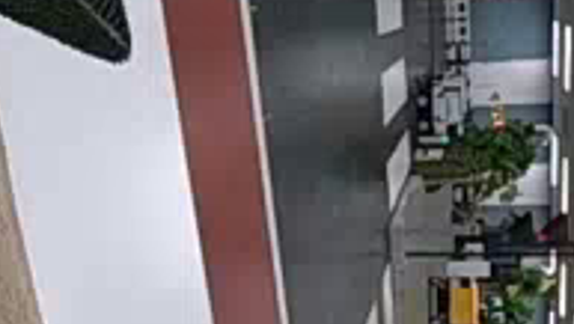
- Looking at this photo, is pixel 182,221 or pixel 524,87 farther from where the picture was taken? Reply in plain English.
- My answer is pixel 524,87.
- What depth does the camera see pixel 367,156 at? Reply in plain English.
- It's 566 cm away.
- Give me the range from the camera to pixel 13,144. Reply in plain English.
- Estimated at 38 cm.
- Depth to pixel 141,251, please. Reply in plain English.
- Roughly 50 cm from the viewpoint.
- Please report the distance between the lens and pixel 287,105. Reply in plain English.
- It's roughly 364 cm from the lens.
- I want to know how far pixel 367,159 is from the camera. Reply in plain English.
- The camera is 566 cm from pixel 367,159.
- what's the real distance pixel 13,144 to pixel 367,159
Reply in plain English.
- I get 535 cm.
